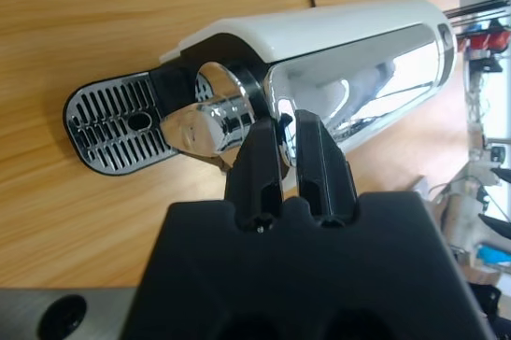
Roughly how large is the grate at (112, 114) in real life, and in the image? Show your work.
Physical span ≈ 8.1 cm
Edge pixels: (100, 81), (133, 171)
Span in the image = √((133 - 100)² + (171 - 81)²) = 96 px
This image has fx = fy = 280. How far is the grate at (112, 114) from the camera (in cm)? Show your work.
Distance = focal length × physical span / span in the image = 280 × 8.1 / 96 = 23.6 cm
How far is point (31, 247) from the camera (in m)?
0.23
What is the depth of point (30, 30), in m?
0.21
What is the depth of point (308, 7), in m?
0.40
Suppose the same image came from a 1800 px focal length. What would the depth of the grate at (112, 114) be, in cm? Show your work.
Distance = focal length × physical span / span in the image = 1800 × 8.1 / 96 = 151.9 cm
